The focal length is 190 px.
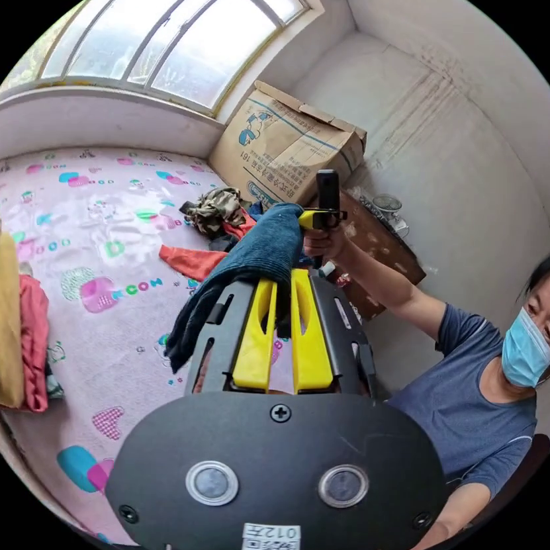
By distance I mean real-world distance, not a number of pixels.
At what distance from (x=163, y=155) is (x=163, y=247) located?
150.2cm

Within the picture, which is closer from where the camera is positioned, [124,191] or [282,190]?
[124,191]

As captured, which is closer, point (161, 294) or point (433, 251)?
point (161, 294)

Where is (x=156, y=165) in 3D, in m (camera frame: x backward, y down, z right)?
(-1.384, -1.045, -1.134)

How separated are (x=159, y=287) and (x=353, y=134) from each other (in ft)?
5.927

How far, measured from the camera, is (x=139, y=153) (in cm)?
132.6

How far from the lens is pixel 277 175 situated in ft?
5.316

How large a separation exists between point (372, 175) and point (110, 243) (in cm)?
263.9

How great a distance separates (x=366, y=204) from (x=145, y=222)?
1.720m

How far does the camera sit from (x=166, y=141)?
60.74 inches

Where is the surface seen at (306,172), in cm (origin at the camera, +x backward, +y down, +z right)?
(-149.8, -91.0, 27.6)

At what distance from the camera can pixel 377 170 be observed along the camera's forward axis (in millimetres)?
1912

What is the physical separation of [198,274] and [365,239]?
4.635ft

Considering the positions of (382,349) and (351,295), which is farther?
(382,349)

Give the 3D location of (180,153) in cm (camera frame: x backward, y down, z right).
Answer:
(-181.4, -148.0, -115.6)

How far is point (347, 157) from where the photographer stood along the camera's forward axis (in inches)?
57.20

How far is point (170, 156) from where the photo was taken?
65.40 inches

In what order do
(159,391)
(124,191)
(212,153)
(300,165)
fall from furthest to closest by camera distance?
(212,153)
(300,165)
(124,191)
(159,391)

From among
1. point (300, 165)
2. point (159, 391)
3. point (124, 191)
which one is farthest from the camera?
point (300, 165)

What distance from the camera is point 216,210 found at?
106.8 centimetres

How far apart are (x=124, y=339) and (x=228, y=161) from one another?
2045mm

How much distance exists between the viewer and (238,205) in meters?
1.153

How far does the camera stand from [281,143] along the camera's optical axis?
1.555 meters
